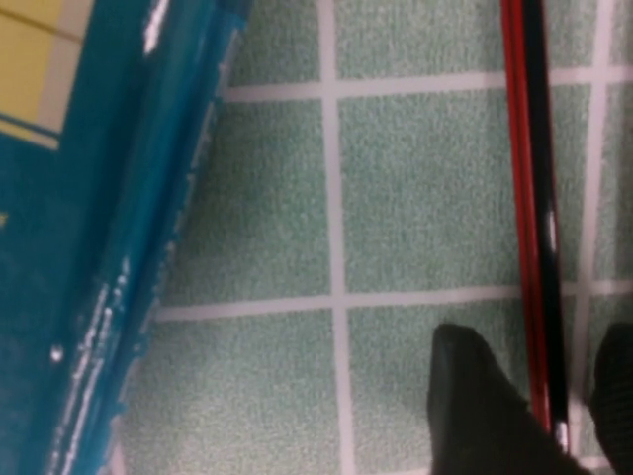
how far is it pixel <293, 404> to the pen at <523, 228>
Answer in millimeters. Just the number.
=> 54
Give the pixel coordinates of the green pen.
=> Green pen not visible
